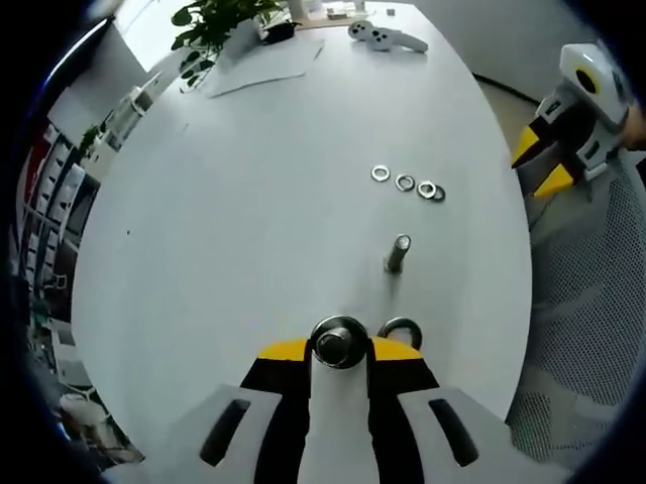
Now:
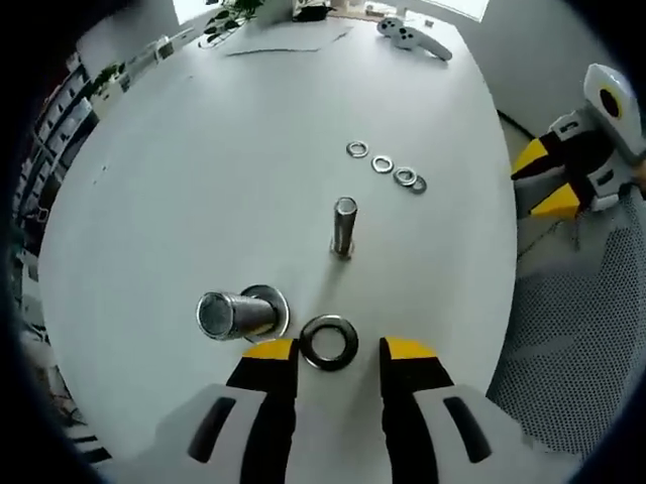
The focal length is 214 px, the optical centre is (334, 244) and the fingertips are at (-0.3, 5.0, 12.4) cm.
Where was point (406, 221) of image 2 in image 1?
[436, 231]
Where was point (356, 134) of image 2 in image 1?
[373, 158]
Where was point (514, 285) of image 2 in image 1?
[531, 265]
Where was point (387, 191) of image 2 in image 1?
[413, 206]
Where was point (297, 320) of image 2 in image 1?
[370, 329]
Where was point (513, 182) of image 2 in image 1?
[515, 169]
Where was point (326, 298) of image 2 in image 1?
[390, 307]
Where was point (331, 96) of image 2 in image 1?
[336, 122]
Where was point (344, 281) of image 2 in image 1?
[401, 292]
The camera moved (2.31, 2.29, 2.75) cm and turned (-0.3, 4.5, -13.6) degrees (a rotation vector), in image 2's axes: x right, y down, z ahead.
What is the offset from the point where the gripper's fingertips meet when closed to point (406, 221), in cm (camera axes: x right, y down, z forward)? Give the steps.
Match in image 1: (436, 231)
Lens distortion: small
With the camera's turn undone = (436, 231) rotated by (0.3, -4.5, 13.6) degrees = (417, 252)
Disparity in y = 252 - 221 = 31 px
Pixels from centre = 252 - 244 = 8 px
Depth = (focal length × move down - pixels from centre × move ahead) / disparity = (214 × 2.29 - 8 × 2.75) / 31 = (490.06 - 22) / 31 = 468.06 / 31 = 15.1 cm
Right of the camera ≈ 5.3 cm
Down from the camera ≈ -1.7 cm
Offset = (right, down, depth) - fingertips = (5.3, -1.7, 15.1) - (-0.3, 5.0, 12.4) = (5.6, -6.7, 2.7) cm
Is that point where the fingertips would close? no
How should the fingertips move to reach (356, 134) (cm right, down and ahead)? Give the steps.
Match in image 1: (373, 158)
Lens distortion: too large to triangulate
Estimated depth ≈ 18.2 cm
Right of the camera ≈ 2.1 cm
Down from the camera ≈ -10.4 cm
Offset = (right, down, depth) - fingertips = (2.1, -10.4, 18.2) - (-0.3, 5.0, 12.4) = (2.4, -15.4, 5.8) cm
Is that point where the fingertips would close? no
